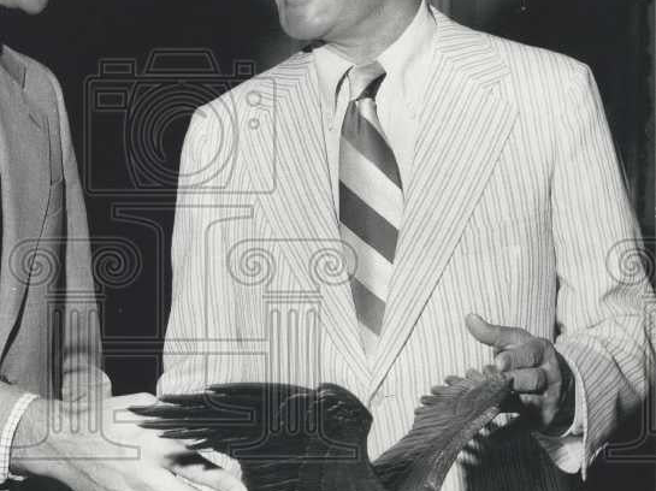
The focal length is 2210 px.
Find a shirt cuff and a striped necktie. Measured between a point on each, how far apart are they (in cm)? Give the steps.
Shirt cuff: at (571, 436), depth: about 196.6 cm
Striped necktie: at (367, 203), depth: about 212.2 cm
Difference in the image plane: about 27.0 cm
Depth difference = 212.2 - 196.6 = 15.6 cm
Straight-line distance = sqrt(difference in the image plane^2 + depth difference^2) = sqrt(27.0^2 + 15.6^2) = 31.2 cm
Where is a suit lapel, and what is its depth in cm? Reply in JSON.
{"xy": [445, 172], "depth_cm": 210.6}
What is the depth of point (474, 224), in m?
2.082
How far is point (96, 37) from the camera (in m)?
2.496
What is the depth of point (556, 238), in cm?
208.2
